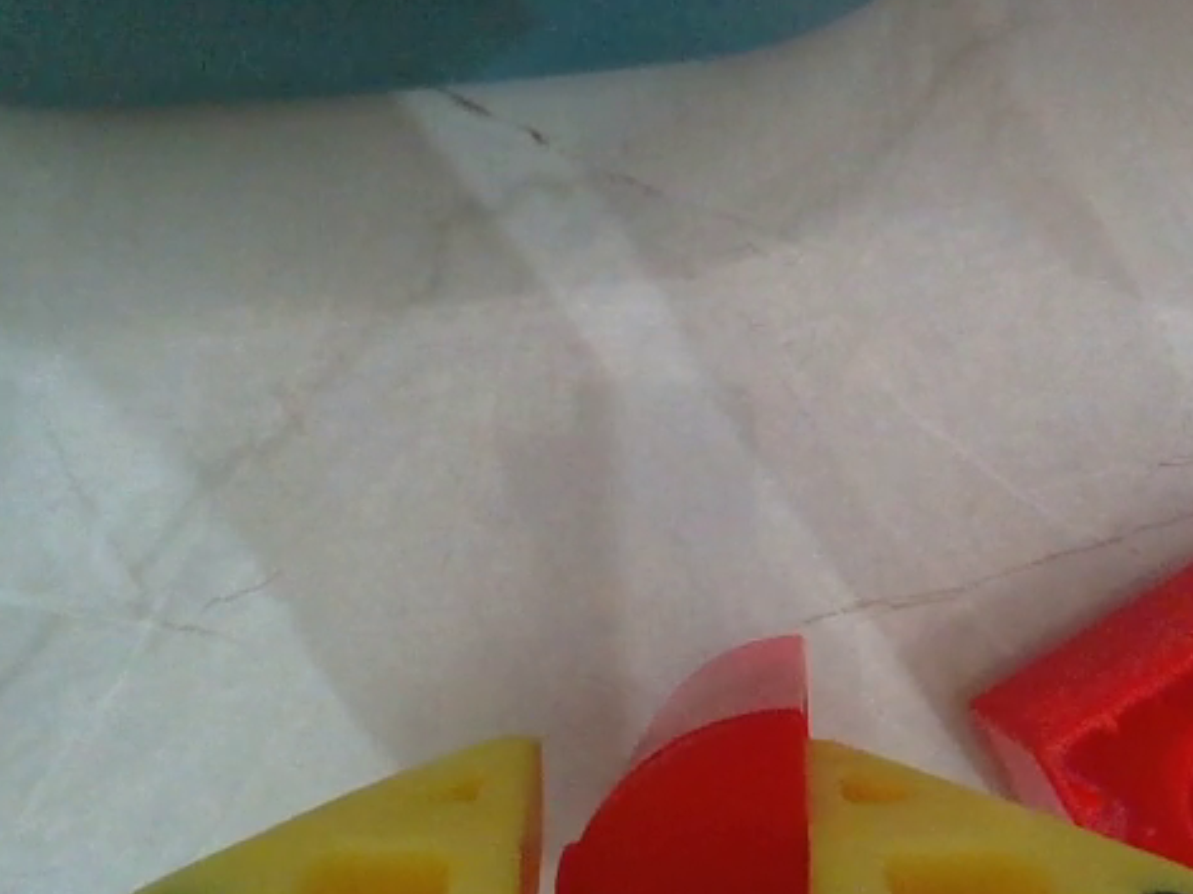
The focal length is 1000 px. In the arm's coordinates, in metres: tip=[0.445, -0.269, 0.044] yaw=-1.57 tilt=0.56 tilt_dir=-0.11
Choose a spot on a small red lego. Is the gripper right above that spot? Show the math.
Small red lego: at (713, 819)
Spot straight below the gripper: (665, 794)
Gap right in the picture ≈ 0.002 m
Gap up in the picture ≈ 0.003 m
Picture right, in the arm's axes = (cos(yaw), sin(yaw)) = (cos(-1.57), sin(-1.57)) = (0.001, -1.000)
Picture up, in the arm's axes = (-sin(yaw), cos(yaw)) = (1.000, 0.001)
Move = gap right * picture right + gap up * picture up = 0.002 * (0.001, -1.000) + 0.003 * (1.000, 0.001) = (0.003, -0.002) m
New position = tip + move = (0.445, -0.269) + (0.003, -0.002) = (0.448, -0.271) m
Length of the move = sqrt(0.003^2 + (-0.002)^2) = 0.004 m
Lined up (within 0.02 m)? 0.004 < 0.02, so yes
